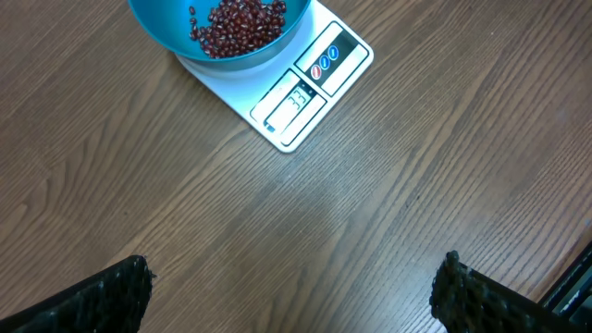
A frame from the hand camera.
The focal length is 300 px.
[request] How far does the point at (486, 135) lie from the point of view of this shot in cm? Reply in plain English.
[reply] 33.4 centimeters, roughly.
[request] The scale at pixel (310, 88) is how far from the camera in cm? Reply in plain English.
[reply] I'd estimate 32.6 centimeters.
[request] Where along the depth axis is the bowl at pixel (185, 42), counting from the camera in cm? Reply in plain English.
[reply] Looks like 30.7 centimeters.
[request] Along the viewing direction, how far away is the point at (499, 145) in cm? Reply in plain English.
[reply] 33.2 centimeters from the camera.
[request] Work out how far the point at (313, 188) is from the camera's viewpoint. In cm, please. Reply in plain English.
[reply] Close to 33.3 centimeters.
